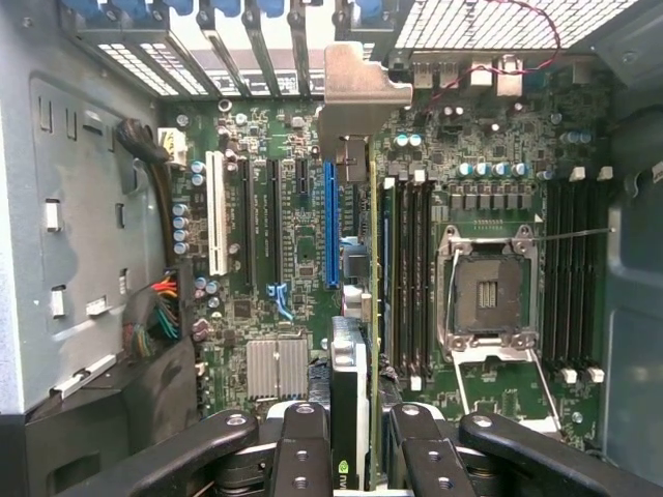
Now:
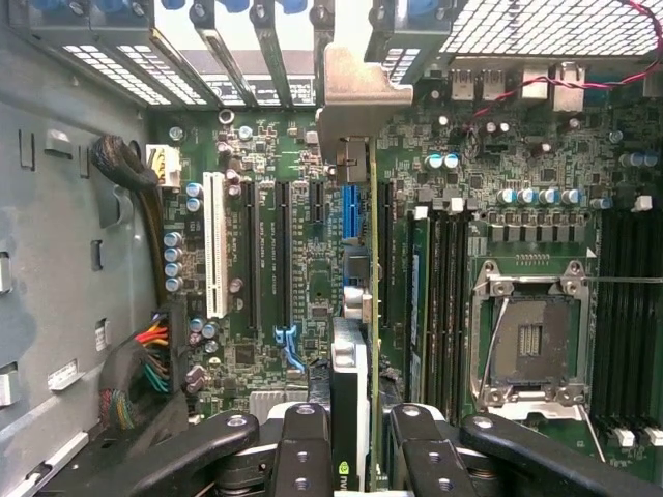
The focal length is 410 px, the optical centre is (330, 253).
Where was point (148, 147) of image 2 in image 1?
[160, 130]
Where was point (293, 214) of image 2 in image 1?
[282, 188]
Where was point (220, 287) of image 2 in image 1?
[220, 249]
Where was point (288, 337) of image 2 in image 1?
[279, 291]
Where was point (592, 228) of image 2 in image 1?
[538, 197]
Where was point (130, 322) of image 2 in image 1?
[145, 276]
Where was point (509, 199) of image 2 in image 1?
[465, 172]
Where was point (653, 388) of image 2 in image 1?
[594, 335]
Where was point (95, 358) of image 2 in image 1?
[119, 299]
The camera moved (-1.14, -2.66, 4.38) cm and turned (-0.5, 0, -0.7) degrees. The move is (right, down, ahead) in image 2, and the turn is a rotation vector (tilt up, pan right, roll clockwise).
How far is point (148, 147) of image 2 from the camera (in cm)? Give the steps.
Same point in image 1: (160, 130)
Lens distortion: small
Without the rotation = (160, 130) rotated by (0.5, 0, 0.7) degrees = (161, 124)
Parallax in y = 124 − 147 = -23 px
Pixels from centre = 124 − 253 = -129 px
Depth = (focal length × move down − pixels from centre × move ahead) ÷ parallax = (410 × (-2.66) − (-129) × 4.38) ÷ (-23) = (-1090.6 − (-565.02)) ÷ (-23) = -525.58 ÷ (-23) = 22.9 cm
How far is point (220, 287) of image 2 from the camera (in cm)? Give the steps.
Same point in image 1: (220, 249)
Lens distortion: small
Without the rotation = (220, 249) rotated by (0.5, 0, 0.7) degrees = (220, 244)
Parallax in y = 244 − 287 = -43 px
Pixels from centre = 244 − 253 = -9 px
Depth = (focal length × move down − pixels from centre × move ahead) ÷ parallax = (410 × (-2.66) − (-9) × 4.38) ÷ (-43) = (-1090.6 − (-39.42)) ÷ (-43) = -1051.18 ÷ (-43) = 24.4 cm
